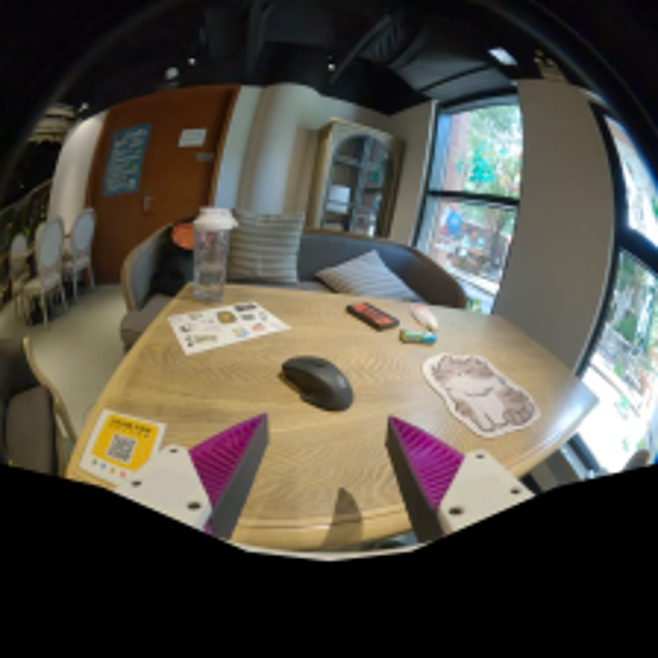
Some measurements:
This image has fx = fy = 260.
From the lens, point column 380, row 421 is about 32.7 cm away.
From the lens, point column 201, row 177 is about 211.5 cm away.
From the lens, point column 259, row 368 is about 38.7 cm away.
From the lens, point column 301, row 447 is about 26.7 cm away.
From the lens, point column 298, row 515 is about 18.8 cm away.
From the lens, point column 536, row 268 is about 101.0 cm away.
